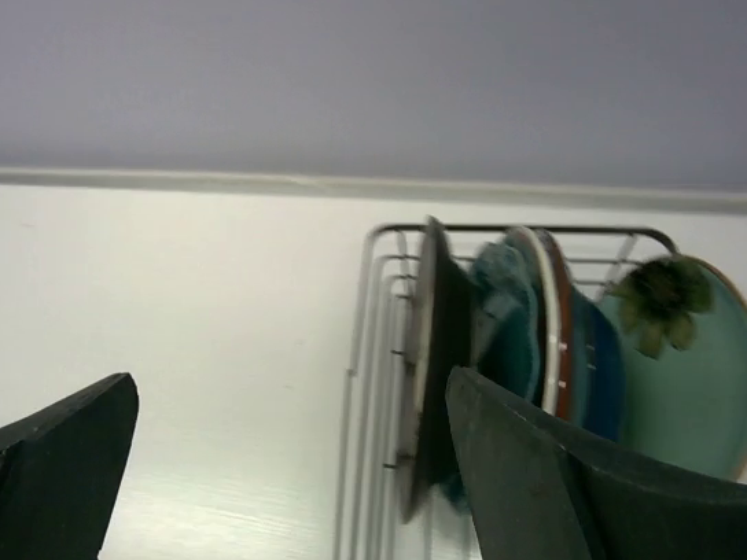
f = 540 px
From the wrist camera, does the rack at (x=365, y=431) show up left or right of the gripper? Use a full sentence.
With respect to the fingers, the rack at (x=365, y=431) is located on the right.
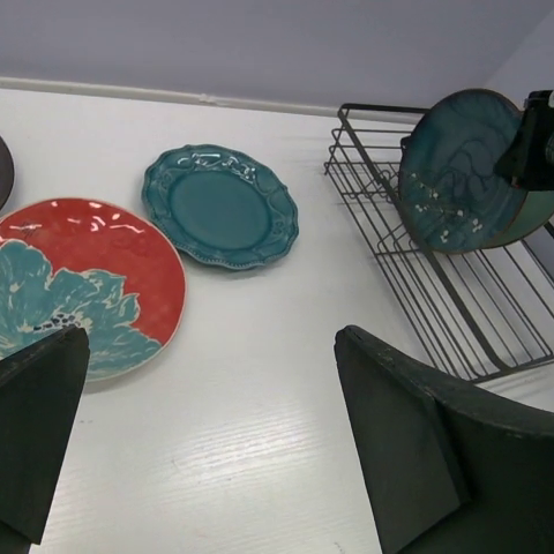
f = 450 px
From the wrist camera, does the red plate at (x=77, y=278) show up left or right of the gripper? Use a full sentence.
With respect to the fingers, the red plate at (x=77, y=278) is located on the left.
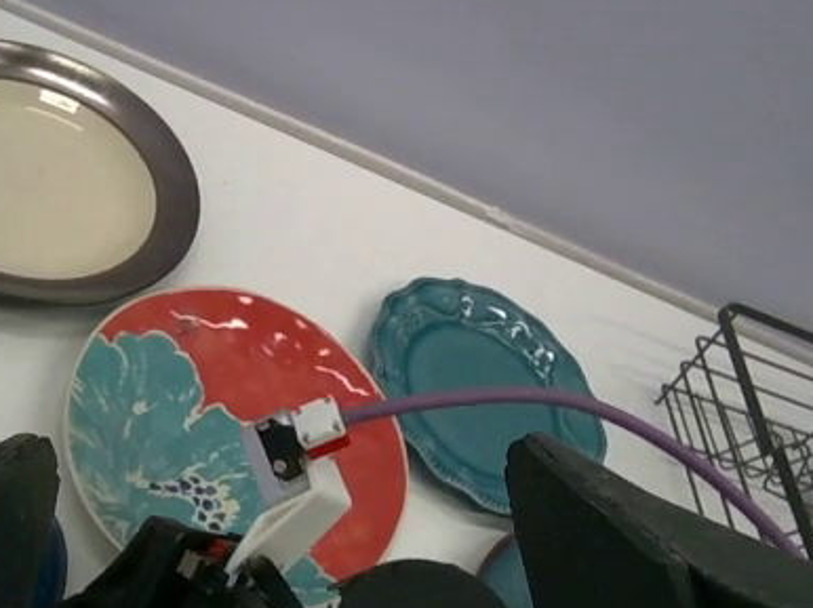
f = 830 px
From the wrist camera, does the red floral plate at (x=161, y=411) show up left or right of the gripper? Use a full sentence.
With respect to the fingers, the red floral plate at (x=161, y=411) is located on the left.
